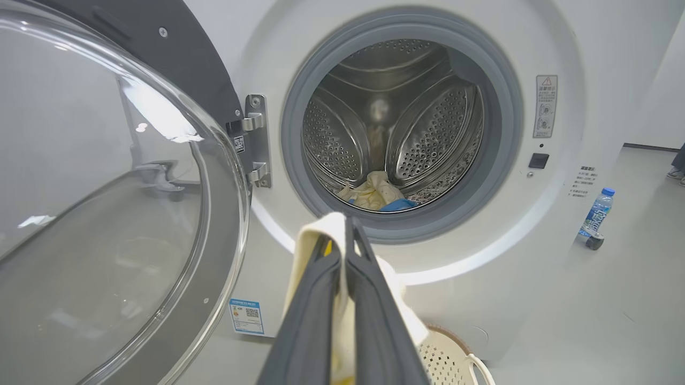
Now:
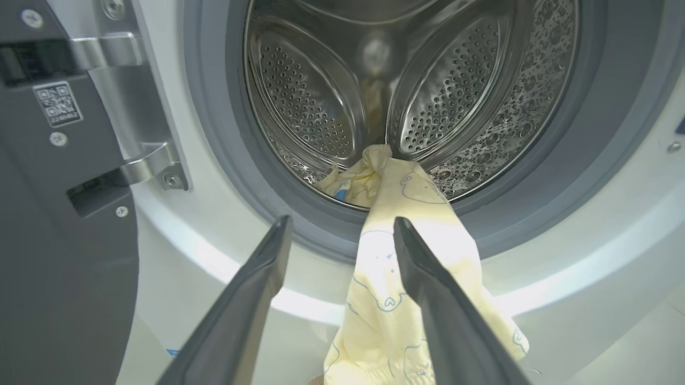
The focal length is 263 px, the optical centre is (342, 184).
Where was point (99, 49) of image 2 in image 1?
[251, 122]
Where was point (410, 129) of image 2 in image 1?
[403, 161]
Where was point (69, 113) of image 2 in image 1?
[241, 148]
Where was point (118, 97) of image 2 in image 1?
[250, 141]
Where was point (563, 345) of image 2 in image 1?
[497, 309]
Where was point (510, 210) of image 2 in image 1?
[449, 210]
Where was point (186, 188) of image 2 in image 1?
[269, 187]
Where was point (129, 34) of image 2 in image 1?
[260, 114]
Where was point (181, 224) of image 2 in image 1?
[261, 208]
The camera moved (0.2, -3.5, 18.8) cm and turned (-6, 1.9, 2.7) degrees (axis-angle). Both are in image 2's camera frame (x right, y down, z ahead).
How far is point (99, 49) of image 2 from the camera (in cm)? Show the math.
In image 1: (251, 122)
Lens distortion: too large to triangulate
Depth by eye ≈ 14.0 cm
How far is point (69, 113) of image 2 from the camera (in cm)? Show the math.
In image 1: (241, 148)
Lens distortion: too large to triangulate
Depth by eye ≈ 13.0 cm
